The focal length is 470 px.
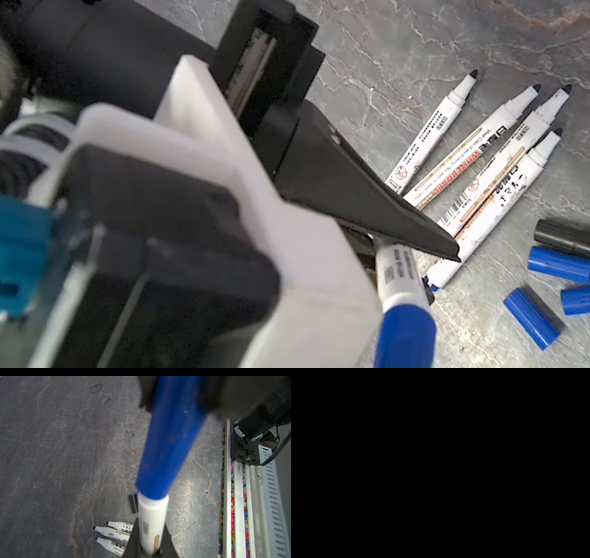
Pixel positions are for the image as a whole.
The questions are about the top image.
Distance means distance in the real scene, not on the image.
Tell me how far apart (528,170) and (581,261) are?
56 mm

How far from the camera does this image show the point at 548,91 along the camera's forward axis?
0.871 ft

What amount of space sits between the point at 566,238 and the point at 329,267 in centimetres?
22.4

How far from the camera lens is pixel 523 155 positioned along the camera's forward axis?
0.266m

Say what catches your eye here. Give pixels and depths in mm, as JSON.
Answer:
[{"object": "black cap", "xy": [566, 237], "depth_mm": 244}, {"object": "pen", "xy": [397, 274], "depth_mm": 132}]

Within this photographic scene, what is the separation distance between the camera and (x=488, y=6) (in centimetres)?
29.4

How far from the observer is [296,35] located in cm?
14.7

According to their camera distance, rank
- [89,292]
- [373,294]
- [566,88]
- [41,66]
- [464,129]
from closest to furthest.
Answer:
[89,292], [373,294], [41,66], [566,88], [464,129]

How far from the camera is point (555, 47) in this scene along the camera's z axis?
0.866ft

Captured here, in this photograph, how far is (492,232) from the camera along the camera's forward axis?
11.19 inches

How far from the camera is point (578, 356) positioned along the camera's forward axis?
24.6cm

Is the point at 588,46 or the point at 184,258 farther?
the point at 588,46

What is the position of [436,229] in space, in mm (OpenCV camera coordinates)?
(52, 15, 165)

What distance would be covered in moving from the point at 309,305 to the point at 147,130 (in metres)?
0.040

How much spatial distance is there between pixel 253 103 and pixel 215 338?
0.092 metres

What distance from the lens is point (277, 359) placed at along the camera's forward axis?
0.069 metres

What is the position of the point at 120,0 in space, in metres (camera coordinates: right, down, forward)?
(-0.051, -0.053, 0.156)

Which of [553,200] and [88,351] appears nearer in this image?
[88,351]
